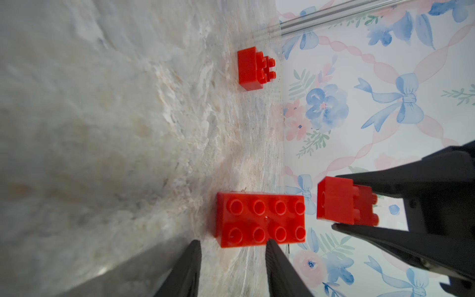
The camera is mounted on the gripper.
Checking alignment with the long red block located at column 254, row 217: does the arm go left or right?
right
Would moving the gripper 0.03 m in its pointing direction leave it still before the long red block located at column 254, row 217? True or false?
False
